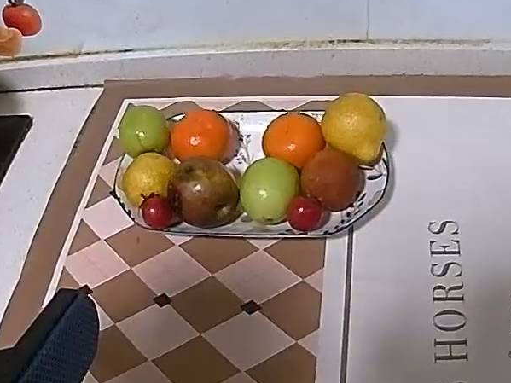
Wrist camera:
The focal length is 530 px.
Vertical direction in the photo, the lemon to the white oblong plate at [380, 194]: down.
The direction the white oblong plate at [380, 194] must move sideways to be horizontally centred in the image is left.
